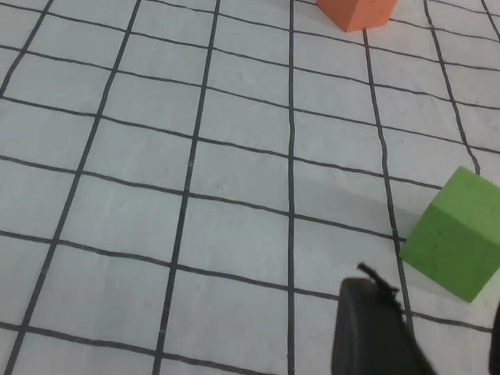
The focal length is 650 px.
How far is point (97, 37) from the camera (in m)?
0.382
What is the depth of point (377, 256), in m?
0.288
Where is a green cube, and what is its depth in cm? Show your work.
Pixel: (467, 239)
Edges: (435, 281), (497, 186)
Size in the image = √((497 − 435)² + (281 − 186)²) = 113 px
Actual size ≈ 4.7 cm
Distance = focal length × actual size ÷ size in the image = 650 × 4.7 ÷ 113 = 27.0 cm
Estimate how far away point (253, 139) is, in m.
0.334
